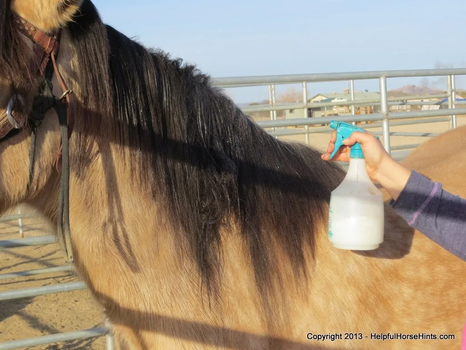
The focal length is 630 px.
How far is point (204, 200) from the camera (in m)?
1.302
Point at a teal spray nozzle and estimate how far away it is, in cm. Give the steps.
Position in the image: (345, 135)
Opposite edges: (335, 120), (358, 157)
Size in the image = √((358 − 335)² + (157 − 120)²) = 44 px
True size ≈ 9.2 cm
Distance from the camera = focal length × true size ÷ size in the image = 630 × 9.2 ÷ 44 = 131.7 cm
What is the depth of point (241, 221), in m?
1.317
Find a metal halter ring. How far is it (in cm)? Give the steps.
Position in the image: (11, 110)
Opposite edges: (14, 95), (15, 128)
Size in the image = √((15 − 14)² + (128 − 95)²) = 33 px
True size ≈ 6.1 cm
Distance from the camera = focal length × true size ÷ size in the image = 630 × 6.1 ÷ 33 = 116.5 cm
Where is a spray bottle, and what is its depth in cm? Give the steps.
Position in the image: (354, 200)
Opposite edges: (347, 123), (359, 249)
Size in the image = √((359 − 347)² + (249 − 123)²) = 127 px
True size ≈ 25.6 cm
Distance from the camera = focal length × true size ÷ size in the image = 630 × 25.6 ÷ 127 = 127.0 cm
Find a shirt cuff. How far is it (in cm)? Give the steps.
Position in the image: (415, 197)
Opposite edges: (401, 216), (428, 179)
Size in the image = √((428 − 401)² + (216 − 179)²) = 46 px
True size ≈ 9.0 cm
Distance from the camera = focal length × true size ÷ size in the image = 630 × 9.0 ÷ 46 = 123.3 cm
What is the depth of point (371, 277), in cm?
136.8
